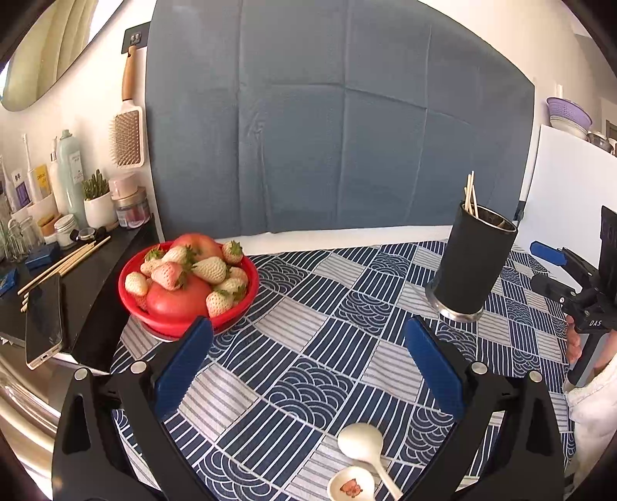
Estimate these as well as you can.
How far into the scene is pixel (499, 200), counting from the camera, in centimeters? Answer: Pixel (499, 200) sits about 61.2 centimeters away.
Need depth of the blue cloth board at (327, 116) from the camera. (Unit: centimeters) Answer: The depth is 39.4 centimeters.
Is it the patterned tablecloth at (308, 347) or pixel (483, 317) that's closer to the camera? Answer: Looks like the patterned tablecloth at (308, 347).
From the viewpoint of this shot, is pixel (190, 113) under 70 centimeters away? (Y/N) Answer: Y
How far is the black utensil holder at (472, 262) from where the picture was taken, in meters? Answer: Looks like 0.274 meters.
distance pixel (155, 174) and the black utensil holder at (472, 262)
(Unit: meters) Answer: Best guess: 0.560 meters.
